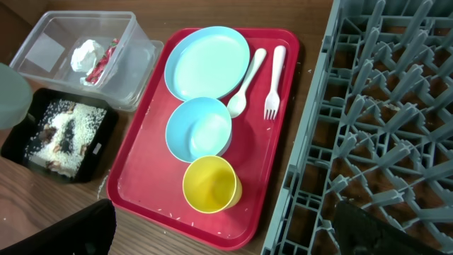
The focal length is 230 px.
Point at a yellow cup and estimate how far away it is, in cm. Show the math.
Location: (209, 185)
Edges: (197, 159), (223, 210)
Size in pixels = sqrt((223 - 197)^2 + (210 - 159)^2) = 57 px
True size: about 8.7 cm
Distance = focal length * true size / size in pixels = 230 * 8.7 / 57 = 35.1 cm
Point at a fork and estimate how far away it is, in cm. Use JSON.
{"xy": [274, 78], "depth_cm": 41.8}
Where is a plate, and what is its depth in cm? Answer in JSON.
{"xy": [206, 63], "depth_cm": 48.8}
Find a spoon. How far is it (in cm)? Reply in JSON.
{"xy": [238, 103], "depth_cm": 42.2}
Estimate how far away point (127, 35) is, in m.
0.45
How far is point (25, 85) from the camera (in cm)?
39.0
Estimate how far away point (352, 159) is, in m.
0.33
